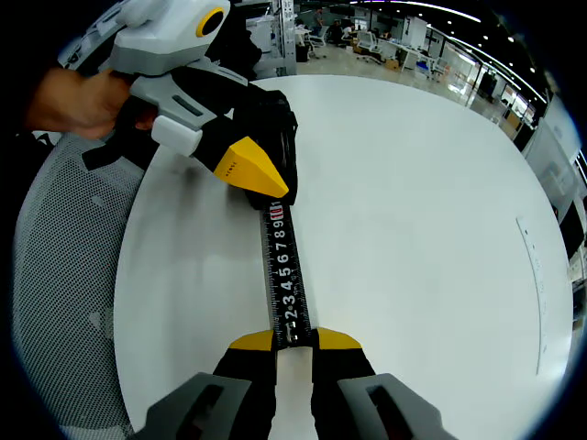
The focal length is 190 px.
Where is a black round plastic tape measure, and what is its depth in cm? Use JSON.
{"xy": [292, 329], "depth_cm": 10.6}
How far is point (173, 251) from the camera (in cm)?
15.3
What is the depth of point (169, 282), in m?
0.141
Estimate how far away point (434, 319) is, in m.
0.118
